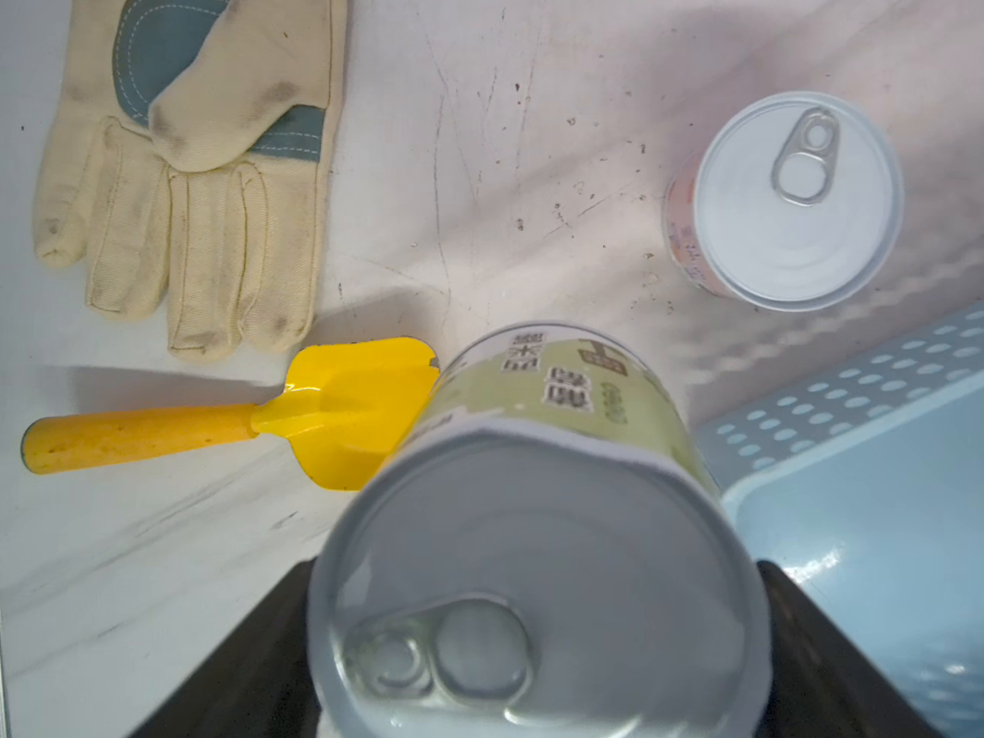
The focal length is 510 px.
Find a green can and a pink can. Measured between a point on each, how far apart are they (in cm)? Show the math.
Green can: pixel (536, 586), depth ≈ 8.3 cm
Pink can: pixel (796, 199), depth ≈ 18.9 cm
Offset across the image ≈ 12.3 cm
Depth offset = 18.9 - 8.3 = 10.6 cm
Distance = sqrt(offset across the image^2 + depth offset^2) = sqrt(12.3^2 + 10.6^2) = 16.2 cm
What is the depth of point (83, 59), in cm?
24.8
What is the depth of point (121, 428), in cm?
24.2
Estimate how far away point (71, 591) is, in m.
0.277
